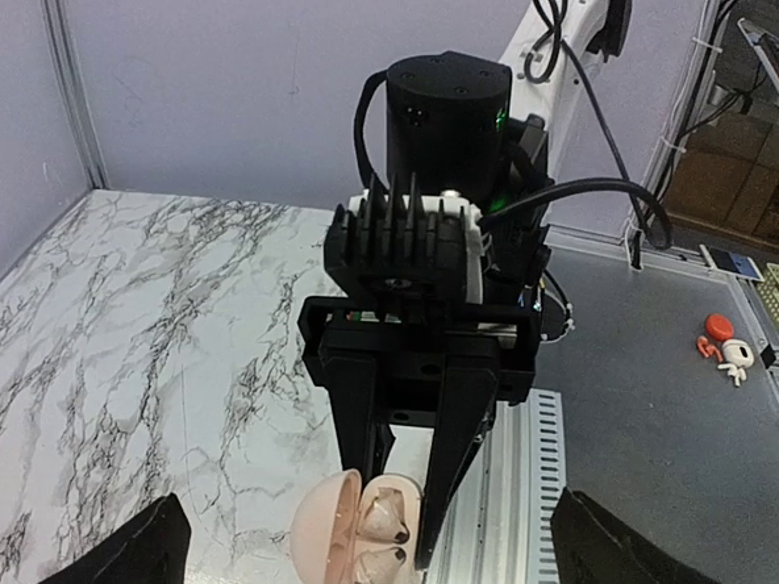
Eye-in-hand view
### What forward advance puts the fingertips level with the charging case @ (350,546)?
Approximately 0.8 in.

